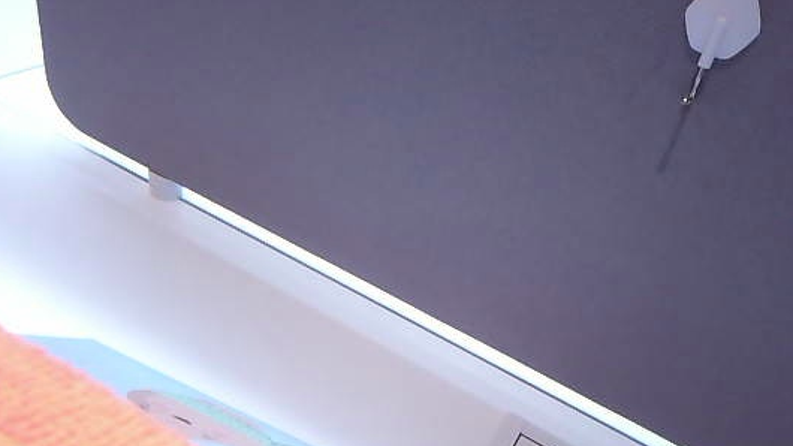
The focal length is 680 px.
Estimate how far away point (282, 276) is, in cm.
48.0
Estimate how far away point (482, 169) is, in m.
0.378
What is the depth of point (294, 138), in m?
0.424
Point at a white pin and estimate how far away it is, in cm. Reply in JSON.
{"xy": [721, 21], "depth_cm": 29.0}
